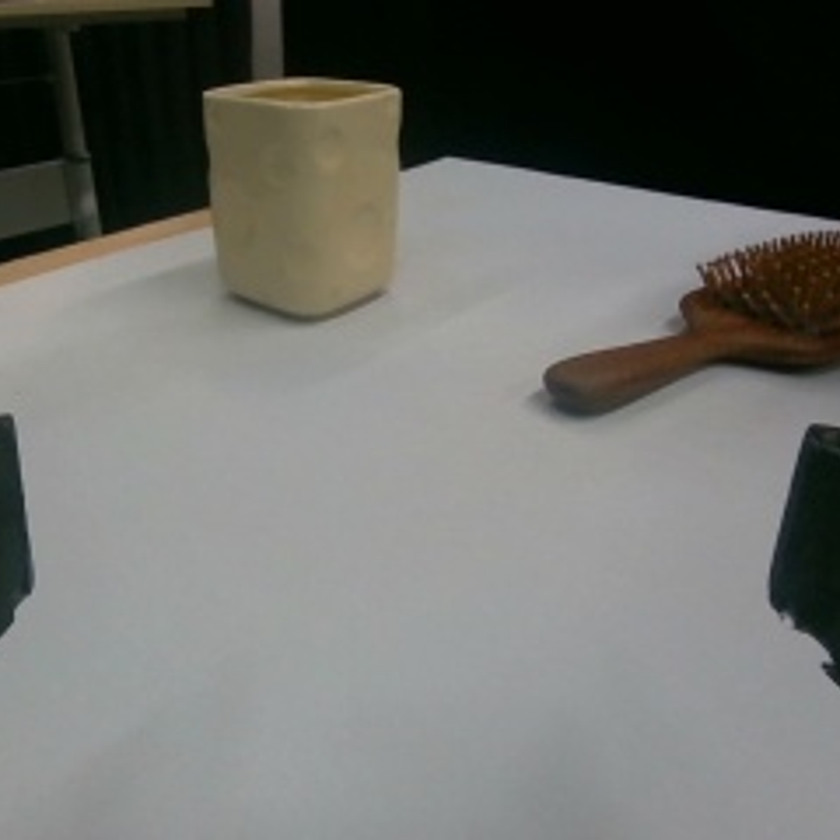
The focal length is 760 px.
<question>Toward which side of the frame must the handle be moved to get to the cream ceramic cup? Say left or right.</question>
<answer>Left.</answer>
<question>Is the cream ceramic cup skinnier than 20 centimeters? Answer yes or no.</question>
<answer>Yes.</answer>
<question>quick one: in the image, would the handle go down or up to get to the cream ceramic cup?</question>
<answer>Up.</answer>
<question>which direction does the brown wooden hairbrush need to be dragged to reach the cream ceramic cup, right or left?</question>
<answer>Left.</answer>
